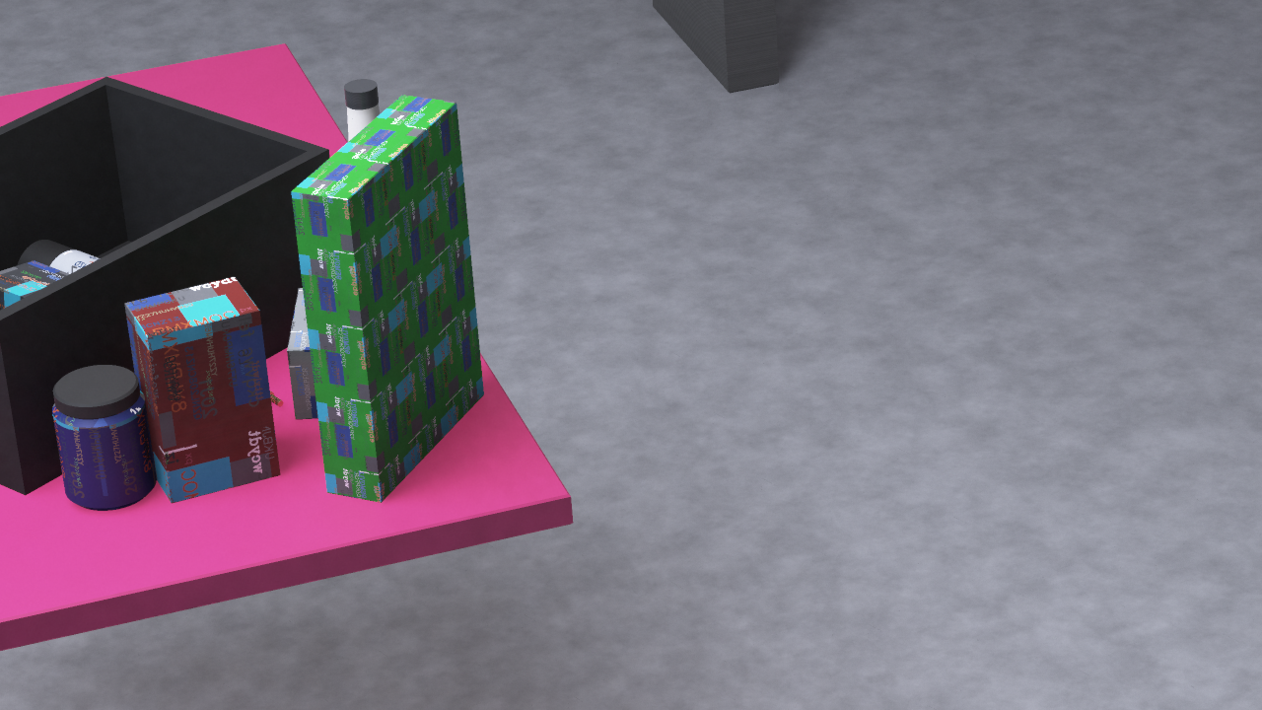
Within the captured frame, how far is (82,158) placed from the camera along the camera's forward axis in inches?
137.76

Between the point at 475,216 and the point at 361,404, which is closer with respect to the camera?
the point at 361,404

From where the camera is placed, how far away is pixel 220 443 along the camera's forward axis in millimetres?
3122

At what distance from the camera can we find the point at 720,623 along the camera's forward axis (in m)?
4.55

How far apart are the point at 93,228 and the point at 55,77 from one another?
2702 millimetres

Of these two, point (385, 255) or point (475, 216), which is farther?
point (475, 216)

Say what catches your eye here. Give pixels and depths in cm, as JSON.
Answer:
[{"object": "box", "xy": [204, 388], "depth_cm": 309.3}]

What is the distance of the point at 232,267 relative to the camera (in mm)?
3280

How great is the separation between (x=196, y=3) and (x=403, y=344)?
3425 millimetres

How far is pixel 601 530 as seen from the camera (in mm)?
4771

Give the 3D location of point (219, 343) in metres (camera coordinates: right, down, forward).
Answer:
(-0.347, -0.010, 3.081)

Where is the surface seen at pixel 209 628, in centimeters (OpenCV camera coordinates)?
(-53.3, 34.6, 462.0)

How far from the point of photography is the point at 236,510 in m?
3.11

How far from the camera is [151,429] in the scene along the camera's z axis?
3132 mm

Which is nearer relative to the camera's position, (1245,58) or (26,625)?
(26,625)

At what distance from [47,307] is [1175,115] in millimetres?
2995

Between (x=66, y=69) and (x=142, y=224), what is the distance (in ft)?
8.93

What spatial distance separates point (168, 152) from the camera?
3.48m
